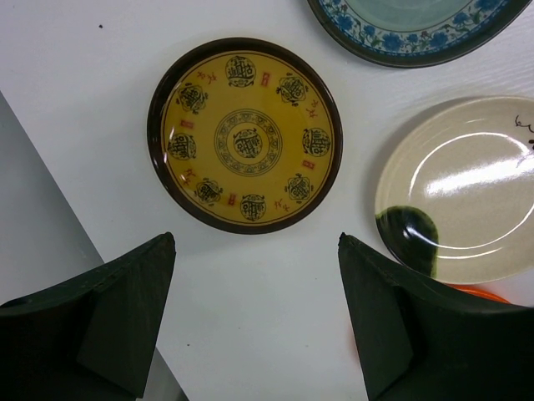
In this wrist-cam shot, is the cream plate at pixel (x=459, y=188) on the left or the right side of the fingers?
right
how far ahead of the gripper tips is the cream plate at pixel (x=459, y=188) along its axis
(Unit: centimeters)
8.9
